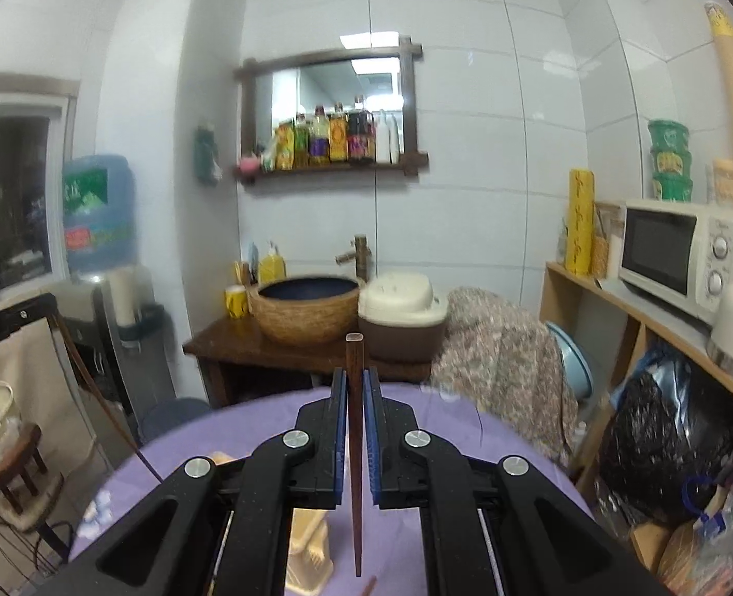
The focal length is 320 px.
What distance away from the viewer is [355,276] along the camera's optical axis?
1237 millimetres

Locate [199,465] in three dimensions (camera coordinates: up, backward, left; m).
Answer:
(-0.040, -0.060, 0.039)

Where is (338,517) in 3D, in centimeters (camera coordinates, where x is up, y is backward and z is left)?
(-31.3, -37.4, 3.7)

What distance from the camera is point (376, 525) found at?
36.1 cm

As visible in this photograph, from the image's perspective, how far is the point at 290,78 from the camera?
1071 mm

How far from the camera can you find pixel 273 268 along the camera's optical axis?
48.54 inches

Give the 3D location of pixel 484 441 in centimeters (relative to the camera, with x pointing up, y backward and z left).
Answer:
(-25.8, -50.4, -21.4)

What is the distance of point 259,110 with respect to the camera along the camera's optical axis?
1.132 m

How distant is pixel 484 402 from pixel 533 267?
0.668 meters

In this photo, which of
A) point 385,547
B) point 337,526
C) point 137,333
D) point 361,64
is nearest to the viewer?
point 385,547

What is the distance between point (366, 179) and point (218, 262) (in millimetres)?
657

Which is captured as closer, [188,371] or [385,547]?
[385,547]

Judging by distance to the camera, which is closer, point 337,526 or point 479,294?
point 337,526

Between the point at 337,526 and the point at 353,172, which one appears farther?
the point at 353,172

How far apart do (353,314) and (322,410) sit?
862mm

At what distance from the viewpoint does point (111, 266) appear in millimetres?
797

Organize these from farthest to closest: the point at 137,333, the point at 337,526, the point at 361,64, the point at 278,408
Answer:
the point at 361,64
the point at 137,333
the point at 278,408
the point at 337,526

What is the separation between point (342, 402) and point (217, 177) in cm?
112.0

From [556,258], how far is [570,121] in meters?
0.586

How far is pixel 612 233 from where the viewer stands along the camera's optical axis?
2.620 ft

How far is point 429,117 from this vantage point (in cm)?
105.4

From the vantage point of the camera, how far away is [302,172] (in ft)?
3.675
